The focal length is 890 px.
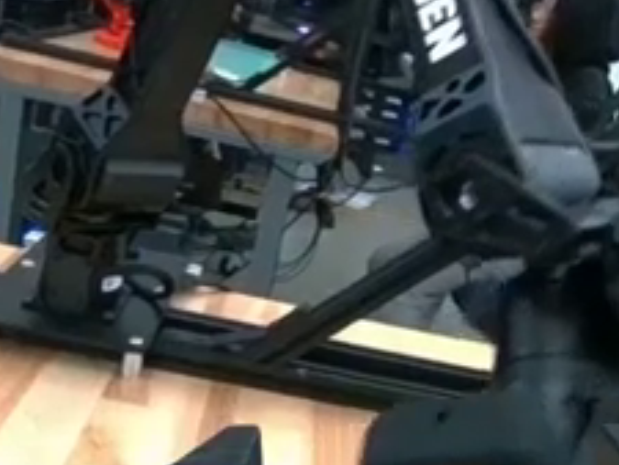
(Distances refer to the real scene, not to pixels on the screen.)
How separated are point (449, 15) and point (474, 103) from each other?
4.6 centimetres

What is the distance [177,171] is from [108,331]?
4.76 inches

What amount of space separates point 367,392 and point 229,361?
0.101 metres

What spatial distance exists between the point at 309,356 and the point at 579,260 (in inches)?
13.23

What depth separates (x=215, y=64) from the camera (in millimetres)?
2060

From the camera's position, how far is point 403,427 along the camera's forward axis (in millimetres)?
273

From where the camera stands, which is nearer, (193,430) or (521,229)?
(521,229)

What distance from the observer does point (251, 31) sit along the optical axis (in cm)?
235.3

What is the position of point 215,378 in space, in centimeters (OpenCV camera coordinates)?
(-6.6, 10.5, 63.5)

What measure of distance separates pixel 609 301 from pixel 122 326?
38.5 cm

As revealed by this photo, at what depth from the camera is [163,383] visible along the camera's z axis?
2.022ft

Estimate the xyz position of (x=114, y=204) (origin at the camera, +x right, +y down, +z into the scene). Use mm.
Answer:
(-128, -17, 599)

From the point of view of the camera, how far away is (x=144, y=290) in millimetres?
673

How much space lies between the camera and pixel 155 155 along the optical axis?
1.965 feet

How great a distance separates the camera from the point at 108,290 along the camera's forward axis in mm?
641

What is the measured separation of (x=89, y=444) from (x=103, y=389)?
2.82 inches

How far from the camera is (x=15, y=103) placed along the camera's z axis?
1883 mm

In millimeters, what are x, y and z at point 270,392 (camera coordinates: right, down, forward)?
(-27, 115, 636)

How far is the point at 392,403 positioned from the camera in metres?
0.643

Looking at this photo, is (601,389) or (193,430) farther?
(193,430)
